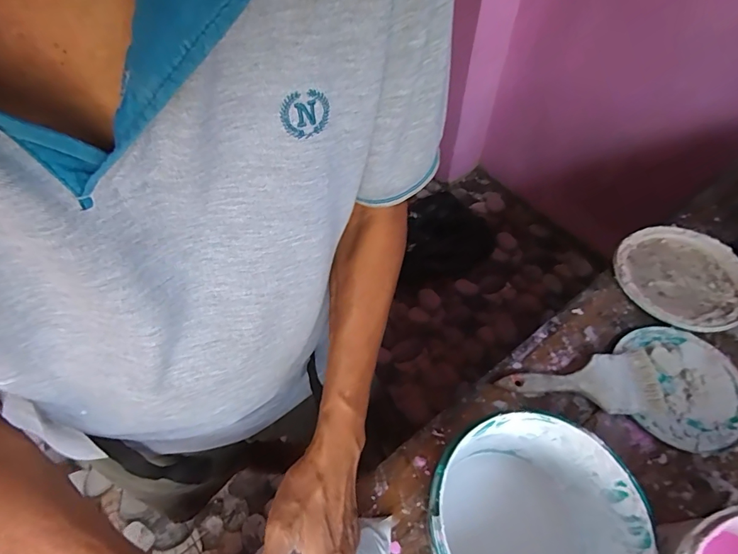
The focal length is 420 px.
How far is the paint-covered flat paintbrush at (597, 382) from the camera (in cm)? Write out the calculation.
Opposite edges: (494, 384), (653, 365)
Actual span parallel to the image plane: about 20.3 cm
Apparent span = sqrt((653 - 494)^2 + (384 - 365)^2) = 160 px
Depth = focal length * actual span / apparent span = 420 * 20.3 / 160 = 53.3 cm
